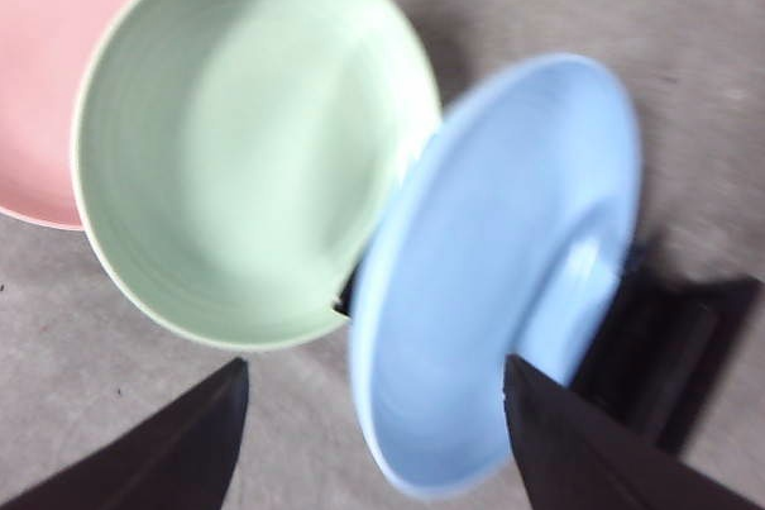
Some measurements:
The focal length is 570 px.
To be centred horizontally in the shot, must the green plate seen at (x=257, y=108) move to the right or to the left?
right
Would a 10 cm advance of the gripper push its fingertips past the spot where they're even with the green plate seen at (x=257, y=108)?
no
